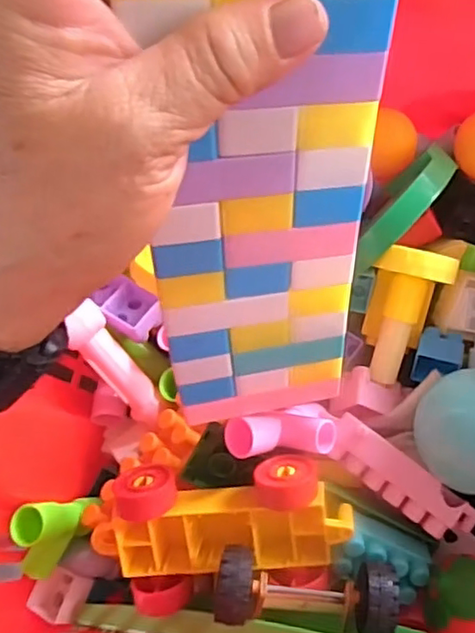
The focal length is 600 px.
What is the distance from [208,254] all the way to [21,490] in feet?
0.576

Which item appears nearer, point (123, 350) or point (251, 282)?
point (251, 282)

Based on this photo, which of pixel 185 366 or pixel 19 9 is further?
pixel 185 366

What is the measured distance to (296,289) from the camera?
0.734 feet

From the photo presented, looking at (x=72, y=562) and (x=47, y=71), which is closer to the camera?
(x=47, y=71)

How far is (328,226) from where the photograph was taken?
0.205 metres

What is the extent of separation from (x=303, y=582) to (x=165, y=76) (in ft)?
0.750

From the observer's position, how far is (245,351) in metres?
0.244

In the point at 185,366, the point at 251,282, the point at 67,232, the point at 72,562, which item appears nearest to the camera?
the point at 67,232

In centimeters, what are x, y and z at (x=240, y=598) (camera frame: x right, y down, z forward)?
(0.2, 11.4, 25.0)

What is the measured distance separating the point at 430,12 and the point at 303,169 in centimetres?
16.4

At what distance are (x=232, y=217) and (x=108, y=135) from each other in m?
0.068

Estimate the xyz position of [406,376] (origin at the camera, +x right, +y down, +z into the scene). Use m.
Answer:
(0.092, 0.032, 0.319)

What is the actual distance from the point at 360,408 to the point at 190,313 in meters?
0.124

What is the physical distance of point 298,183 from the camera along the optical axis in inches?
7.45

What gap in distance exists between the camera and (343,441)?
0.968 feet

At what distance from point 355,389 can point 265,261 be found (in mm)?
121

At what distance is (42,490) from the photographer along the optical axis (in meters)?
0.321

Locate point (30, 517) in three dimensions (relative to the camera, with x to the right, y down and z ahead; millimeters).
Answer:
(-96, 94, 300)

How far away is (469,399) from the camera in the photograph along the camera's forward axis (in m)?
0.268

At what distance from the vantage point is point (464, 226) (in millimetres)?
324

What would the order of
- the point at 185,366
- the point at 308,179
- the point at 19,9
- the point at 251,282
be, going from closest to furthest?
the point at 19,9 → the point at 308,179 → the point at 251,282 → the point at 185,366

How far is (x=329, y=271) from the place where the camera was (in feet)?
0.718
